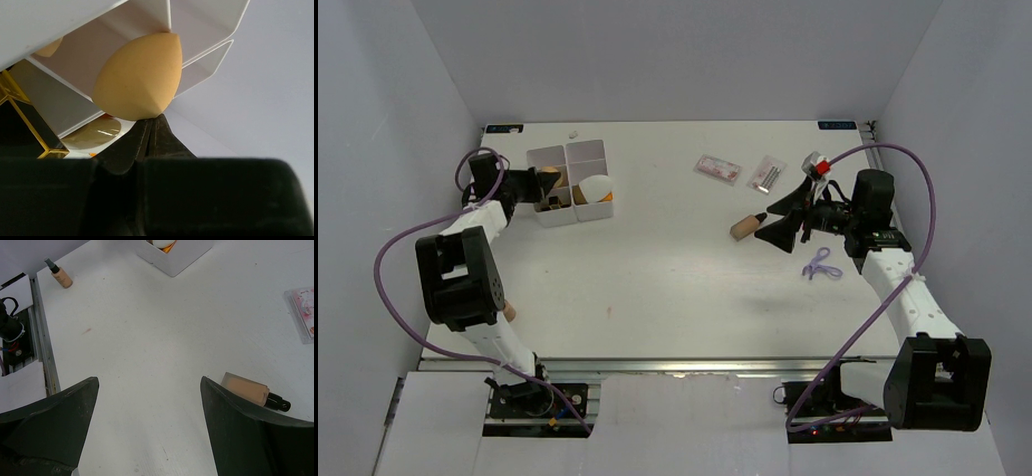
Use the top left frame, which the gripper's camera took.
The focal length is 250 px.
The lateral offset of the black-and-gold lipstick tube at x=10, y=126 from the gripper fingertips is 6.9 cm to the left.
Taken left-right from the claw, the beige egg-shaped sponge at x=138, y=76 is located 0.6 cm to the left.
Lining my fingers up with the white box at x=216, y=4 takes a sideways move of 4.1 cm to the right.
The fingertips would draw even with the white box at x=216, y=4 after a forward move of 6.3 cm.
